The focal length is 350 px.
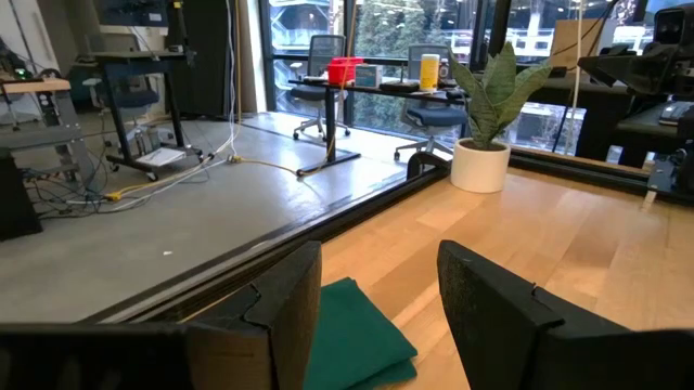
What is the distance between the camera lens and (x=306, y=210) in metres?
2.44

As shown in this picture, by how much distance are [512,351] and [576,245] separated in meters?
0.47

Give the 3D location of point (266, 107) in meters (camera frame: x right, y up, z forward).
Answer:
(-1.238, 1.347, 5.179)

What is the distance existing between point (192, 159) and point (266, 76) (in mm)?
2181

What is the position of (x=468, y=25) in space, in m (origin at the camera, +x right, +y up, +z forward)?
(1.115, 1.627, 3.267)

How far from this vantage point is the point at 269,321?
6.0cm

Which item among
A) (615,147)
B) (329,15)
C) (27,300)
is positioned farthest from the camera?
(329,15)

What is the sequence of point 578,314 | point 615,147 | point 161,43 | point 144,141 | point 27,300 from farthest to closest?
1. point 144,141
2. point 161,43
3. point 27,300
4. point 615,147
5. point 578,314

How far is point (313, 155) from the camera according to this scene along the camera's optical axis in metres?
3.55

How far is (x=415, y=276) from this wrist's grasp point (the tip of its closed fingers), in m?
0.30

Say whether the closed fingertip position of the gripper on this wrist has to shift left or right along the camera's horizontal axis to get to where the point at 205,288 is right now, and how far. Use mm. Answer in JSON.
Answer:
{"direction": "left", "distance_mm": 152}

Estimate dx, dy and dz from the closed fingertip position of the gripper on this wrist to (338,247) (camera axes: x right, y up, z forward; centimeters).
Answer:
(-2.4, -4.2, 33.5)

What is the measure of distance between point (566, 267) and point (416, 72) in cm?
266.1

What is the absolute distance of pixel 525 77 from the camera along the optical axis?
0.53m

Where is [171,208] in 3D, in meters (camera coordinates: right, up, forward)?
(-1.239, -0.067, 2.429)

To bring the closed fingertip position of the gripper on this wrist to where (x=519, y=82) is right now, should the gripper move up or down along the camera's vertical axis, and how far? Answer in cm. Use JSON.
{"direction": "up", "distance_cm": 19.8}

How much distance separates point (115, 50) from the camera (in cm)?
278.4

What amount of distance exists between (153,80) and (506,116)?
12.602 ft

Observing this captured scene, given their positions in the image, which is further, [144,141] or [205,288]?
[144,141]

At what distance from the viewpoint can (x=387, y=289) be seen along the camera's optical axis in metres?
0.37

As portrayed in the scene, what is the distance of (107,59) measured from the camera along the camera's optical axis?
2.53 metres

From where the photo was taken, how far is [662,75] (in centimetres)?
43.9

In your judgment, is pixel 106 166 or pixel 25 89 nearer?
pixel 25 89

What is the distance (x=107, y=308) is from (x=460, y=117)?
2732 millimetres

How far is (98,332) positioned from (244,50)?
521.8 centimetres

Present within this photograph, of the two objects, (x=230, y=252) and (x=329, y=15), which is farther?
(x=329, y=15)

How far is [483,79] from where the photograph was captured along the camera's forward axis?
0.59m
